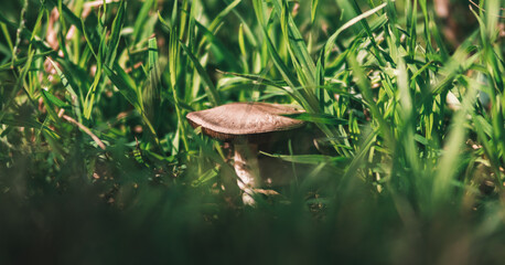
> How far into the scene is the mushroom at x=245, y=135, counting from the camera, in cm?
around 29.8 cm
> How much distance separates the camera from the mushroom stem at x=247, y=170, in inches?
around 12.9 in
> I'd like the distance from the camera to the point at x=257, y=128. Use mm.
around 296 mm
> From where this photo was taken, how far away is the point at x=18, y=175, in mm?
around 256 mm
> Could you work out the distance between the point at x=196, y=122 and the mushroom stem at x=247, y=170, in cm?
around 4.4 cm
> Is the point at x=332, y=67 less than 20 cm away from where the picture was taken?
no
